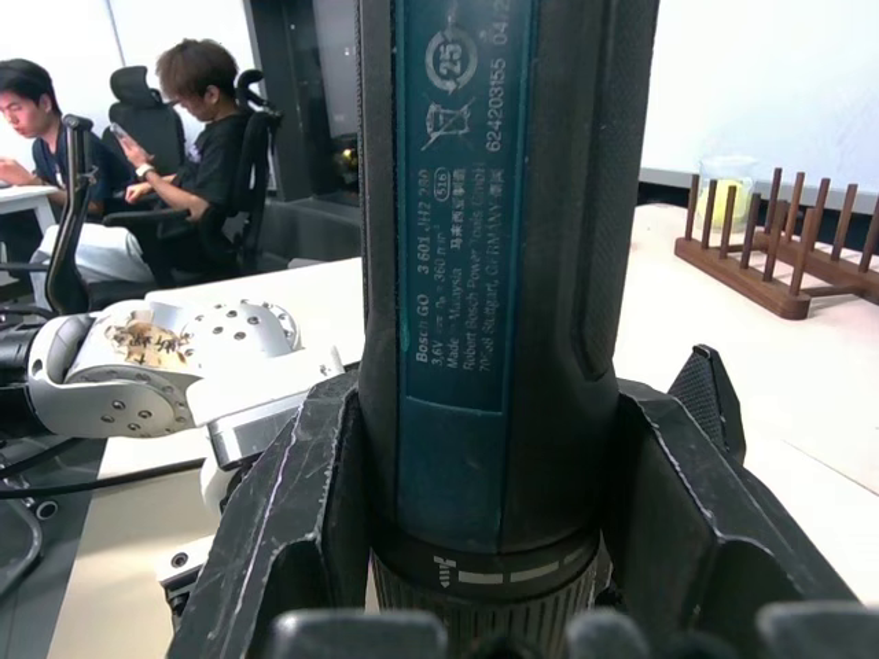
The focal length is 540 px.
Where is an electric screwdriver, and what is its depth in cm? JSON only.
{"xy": [501, 150], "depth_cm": 5.8}
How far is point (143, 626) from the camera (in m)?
0.234
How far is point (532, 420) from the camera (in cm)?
6.6
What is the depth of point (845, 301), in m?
0.500
